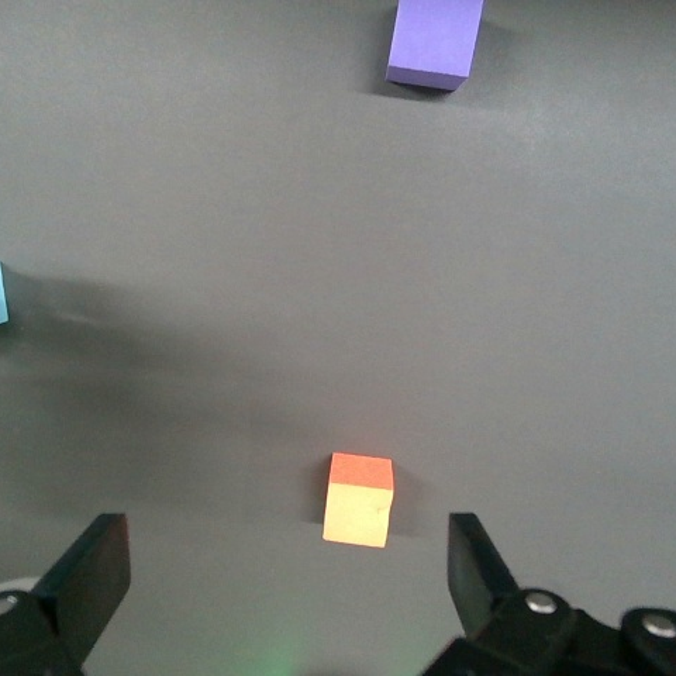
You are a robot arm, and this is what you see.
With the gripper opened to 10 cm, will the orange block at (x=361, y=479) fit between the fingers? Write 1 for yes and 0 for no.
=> 1
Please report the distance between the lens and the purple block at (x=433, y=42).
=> Roughly 40.7 cm
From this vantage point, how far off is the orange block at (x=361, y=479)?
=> Roughly 51.2 cm
